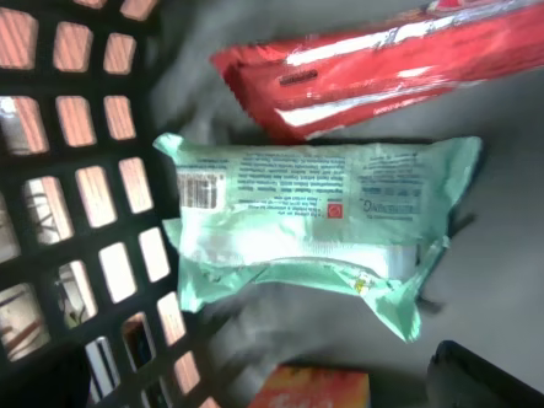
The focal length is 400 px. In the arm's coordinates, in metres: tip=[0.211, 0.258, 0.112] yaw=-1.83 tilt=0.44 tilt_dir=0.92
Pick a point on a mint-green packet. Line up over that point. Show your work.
Mint-green packet: at (313, 216)
Spot straight below the gripper: (324, 264)
Gap right in the picture: about -0.006 m
Gap up in the picture: about 0.018 m
Picture right, in the arm's axes = (cos(yaw), sin(yaw)) = (cos(-1.83), sin(-1.83)) = (-0.256, -0.967)
Picture up, in the arm's axes = (-sin(yaw), cos(yaw)) = (0.967, -0.256)
Move = gap right * picture right + gap up * picture up = -0.006 * (-0.256, -0.967) + 0.018 * (0.967, -0.256) = (0.019, 0.001) m
Goal = tip + move = (0.211, 0.258) + (0.019, 0.001) = (0.230, 0.259) m
Length of the move = sqrt(0.019^2 + 0.001^2) = 0.019 m
Lined up before the move (within 0.02 m)? 0.019 < 0.02, so yes
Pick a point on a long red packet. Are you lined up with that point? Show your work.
Long red packet: at (313, 84)
Spot straight below the gripper: (324, 264)
Gap right in the picture: about -0.013 m
Gap up in the picture: about 0.066 m
Picture right, in the arm's axes = (cos(yaw), sin(yaw)) = (cos(-1.83), sin(-1.83)) = (-0.256, -0.967)
Picture up, in the arm's axes = (-sin(yaw), cos(yaw)) = (0.967, -0.256)
Move = gap right * picture right + gap up * picture up = -0.013 * (-0.256, -0.967) + 0.066 * (0.967, -0.256) = (0.067, -0.004) m
Goal = tip + move = (0.211, 0.258) + (0.067, -0.004) = (0.278, 0.254) m
Length of the move = sqrt(0.067^2 + (-0.004)^2) = 0.067 m
Lined up (within 0.02 m)? 0.067 >= 0.02, so no
